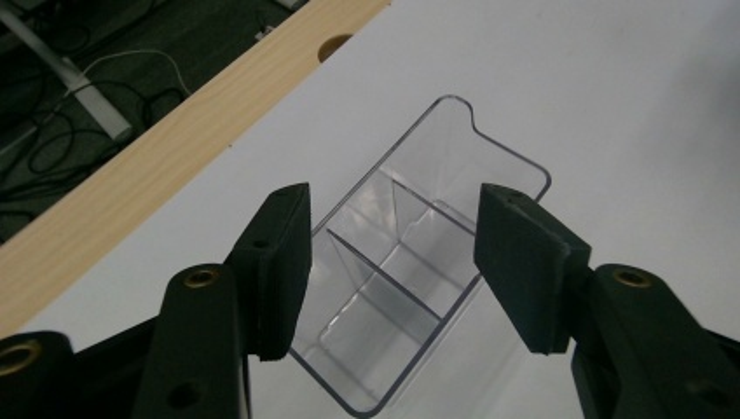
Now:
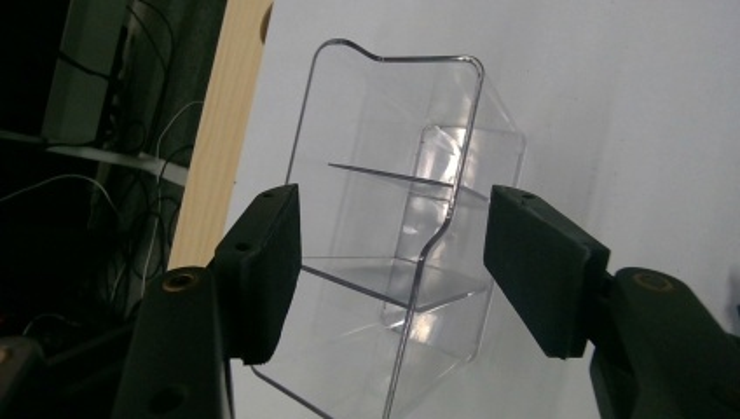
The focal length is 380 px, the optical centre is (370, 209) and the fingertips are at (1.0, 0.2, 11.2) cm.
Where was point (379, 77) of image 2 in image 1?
[456, 145]
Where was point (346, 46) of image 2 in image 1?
[466, 106]
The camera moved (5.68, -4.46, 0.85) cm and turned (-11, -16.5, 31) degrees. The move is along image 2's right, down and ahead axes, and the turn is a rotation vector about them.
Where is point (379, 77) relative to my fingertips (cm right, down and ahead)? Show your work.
Match in image 1: (456, 145)
Lens distortion: small
Corrected for the turn = (456, 145) rotated by (11, 16.5, -31) degrees = (510, -16)
Disparity in x = 510 − 379 = 131 px
Pixels from centre = 510 − 370 = 140 px
Depth = (focal length × move right − pixels from centre × move ahead) / disparity = (380 × 5.68 − 140 × 0.85) / 131 = (2158.4 − 119) / 131 = 2039.4 / 131 = 15.6 cm
Right of the camera = (x − centre x) × depth / focal length = (379 − 370) × 15.6 / 380 = 0.4 cm
Down from the camera = (y − centre y) × depth / focal length = (77 − 209) × 15.6 / 380 = -5.4 cm
From the fingertips = (right, down, depth) − fingertips = (0.4, -5.4, 15.6) − (1.0, 0.2, 11.2) = (-0.6, -5.6, 4.4) cm
Would closing now pinch that exact spot? no
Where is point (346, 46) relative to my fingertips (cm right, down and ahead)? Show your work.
Match in image 1: (466, 106)
Lens distortion: small
Corrected for the turn = (466, 106) rotated by (11, 16.5, -31) degrees = (498, -66)
Disparity in x = 498 − 346 = 152 px
Pixels from centre = 498 − 370 = 128 px
Depth = (focal length × move right − pixels from centre × move ahead) / disparity = (380 × 5.68 − 128 × 0.85) / 152 = (2158.4 − 108.8) / 152 = 2049.6 / 152 = 13.5 cm
Right of the camera = (x − centre x) × depth / focal length = (346 − 370) × 13.5 / 380 = -0.9 cm
Down from the camera = (y − centre y) × depth / focal length = (46 − 209) × 13.5 / 380 = -5.8 cm
From the fingertips = (right, down, depth) − fingertips = (-0.9, -5.8, 13.5) − (1.0, 0.2, 11.2) = (-1.9, -6.0, 2.3) cm
Would closing now pinch that exact spot? no
